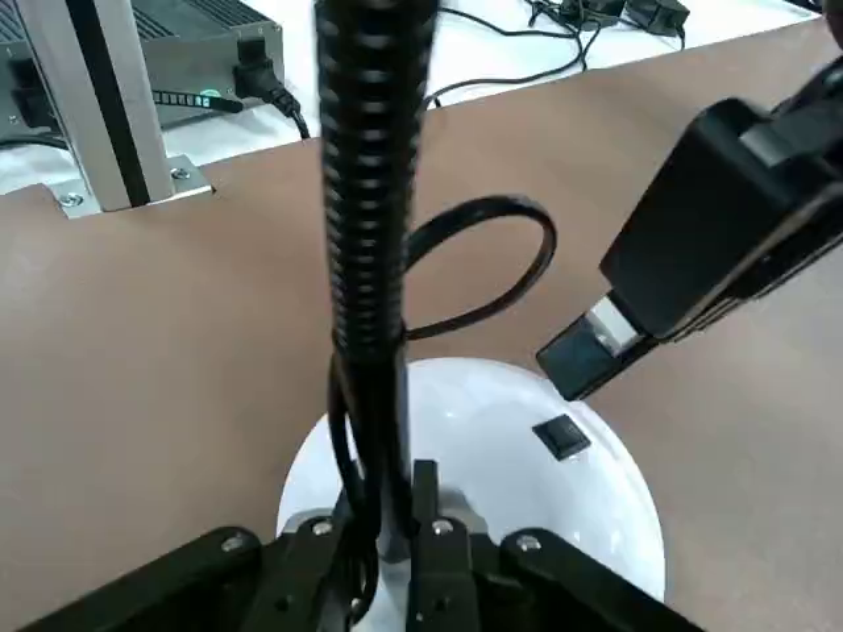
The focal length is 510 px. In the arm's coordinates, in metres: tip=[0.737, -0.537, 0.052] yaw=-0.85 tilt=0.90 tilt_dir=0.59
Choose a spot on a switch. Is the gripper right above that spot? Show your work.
Switch: pixel (563, 439)
Where the gripper would land: (383, 541)
Offset right in the image ≈ 0.068 m
Offset up in the image ≈ 0.038 m
Image right, in the arm's axes = (cos(yaw), sin(yaw)) = (cos(-0.85), sin(-0.85)) = (0.660, -0.751)
Image up, in the arm's axes = (-sin(yaw), cos(yaw)) = (0.751, 0.660)
Move = offset right × image right + offset up × image up = 0.068 × (0.660, -0.751) + 0.038 × (0.751, 0.660) = (0.073, -0.026) m
Target = tip + move = (0.737, -0.537) + (0.073, -0.026) = (0.810, -0.563) m
Distance to move = √(0.073² + (-0.026)²) = 0.077 m
Lined up (within 0.02 m)? 0.077 ≥ 0.02, so no
